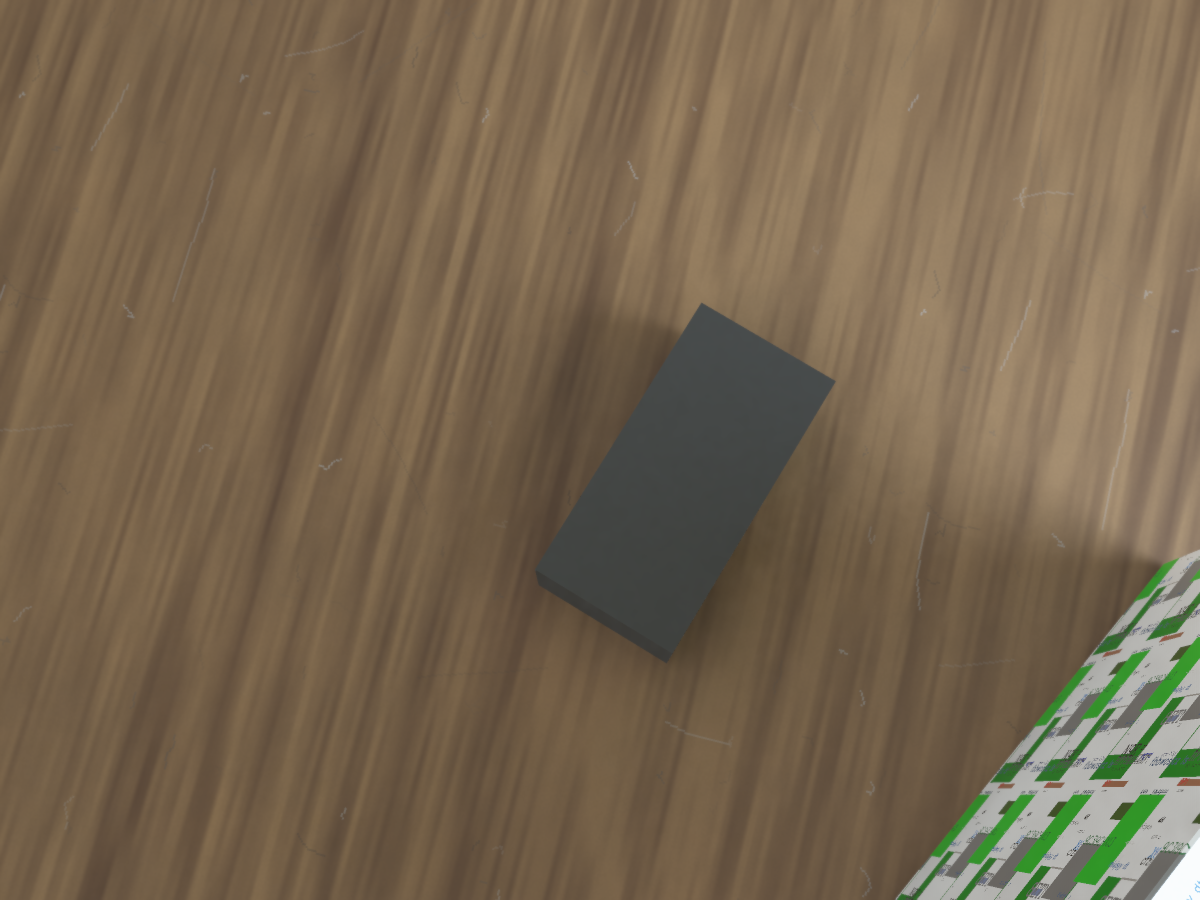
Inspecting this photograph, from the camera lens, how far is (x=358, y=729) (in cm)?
53.4

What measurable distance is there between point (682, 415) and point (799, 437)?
0.037 m

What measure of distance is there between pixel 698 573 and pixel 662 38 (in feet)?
0.649

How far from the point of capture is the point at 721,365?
51.9 centimetres

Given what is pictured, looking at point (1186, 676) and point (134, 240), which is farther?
point (134, 240)

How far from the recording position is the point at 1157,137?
57.7cm

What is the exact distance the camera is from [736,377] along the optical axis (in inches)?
20.41

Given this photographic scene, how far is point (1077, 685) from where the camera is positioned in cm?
52.2

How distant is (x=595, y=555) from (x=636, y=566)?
0.013m

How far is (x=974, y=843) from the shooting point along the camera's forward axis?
48.4 centimetres

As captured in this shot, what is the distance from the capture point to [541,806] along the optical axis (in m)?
0.529

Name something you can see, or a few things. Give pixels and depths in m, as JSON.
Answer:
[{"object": "block", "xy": [683, 482], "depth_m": 0.512}]

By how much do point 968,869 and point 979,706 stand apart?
0.263 ft

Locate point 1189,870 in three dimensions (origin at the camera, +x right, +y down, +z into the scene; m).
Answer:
(0.114, 0.081, 0.321)

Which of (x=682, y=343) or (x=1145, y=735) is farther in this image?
(x=682, y=343)

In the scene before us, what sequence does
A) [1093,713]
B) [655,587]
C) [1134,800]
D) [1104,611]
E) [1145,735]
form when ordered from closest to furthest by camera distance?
[1134,800] < [1145,735] < [1093,713] < [655,587] < [1104,611]

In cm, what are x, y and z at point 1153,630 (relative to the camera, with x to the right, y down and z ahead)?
(16.2, 5.3, 48.6)

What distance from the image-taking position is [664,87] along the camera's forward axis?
0.579 metres
